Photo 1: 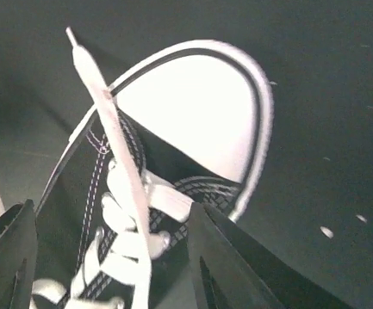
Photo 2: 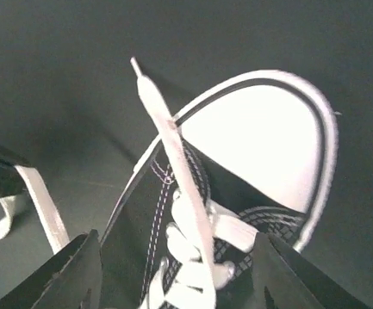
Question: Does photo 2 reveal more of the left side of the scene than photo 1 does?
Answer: Yes

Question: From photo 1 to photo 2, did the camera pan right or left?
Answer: Left

